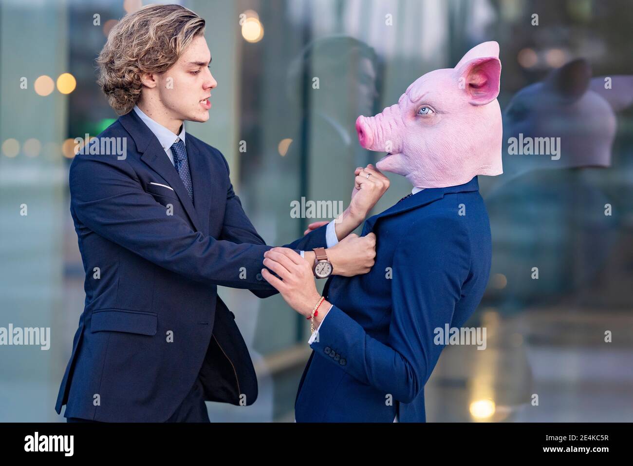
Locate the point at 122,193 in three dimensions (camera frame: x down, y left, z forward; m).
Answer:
(-0.12, 0.57, 2.06)

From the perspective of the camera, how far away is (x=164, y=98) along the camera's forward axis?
7.22ft

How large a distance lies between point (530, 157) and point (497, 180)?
293 mm

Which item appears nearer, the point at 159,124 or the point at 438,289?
the point at 438,289

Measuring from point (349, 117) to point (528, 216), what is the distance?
5.58 feet

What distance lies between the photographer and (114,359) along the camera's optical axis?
6.84 ft

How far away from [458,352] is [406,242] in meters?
3.94

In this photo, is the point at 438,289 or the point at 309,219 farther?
the point at 309,219

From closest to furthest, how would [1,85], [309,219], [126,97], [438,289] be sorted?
[438,289] → [126,97] → [1,85] → [309,219]

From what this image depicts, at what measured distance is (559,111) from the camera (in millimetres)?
4855

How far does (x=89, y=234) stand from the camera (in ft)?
7.08

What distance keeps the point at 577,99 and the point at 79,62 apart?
10.9 ft

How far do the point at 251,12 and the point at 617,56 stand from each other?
8.98ft

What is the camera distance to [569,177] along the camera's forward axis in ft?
17.4

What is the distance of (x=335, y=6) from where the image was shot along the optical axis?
15.0ft

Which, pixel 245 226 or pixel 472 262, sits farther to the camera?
pixel 245 226

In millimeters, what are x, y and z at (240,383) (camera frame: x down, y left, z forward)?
(510, 259, 2359)

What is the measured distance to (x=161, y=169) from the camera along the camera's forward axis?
216 cm

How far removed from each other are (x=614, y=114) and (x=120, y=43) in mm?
4049

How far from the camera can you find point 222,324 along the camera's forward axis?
235 cm

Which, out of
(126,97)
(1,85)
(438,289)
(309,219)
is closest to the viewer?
(438,289)

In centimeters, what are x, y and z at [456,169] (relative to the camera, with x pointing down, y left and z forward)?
(-17, -38, 189)

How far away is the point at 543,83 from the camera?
5012 millimetres
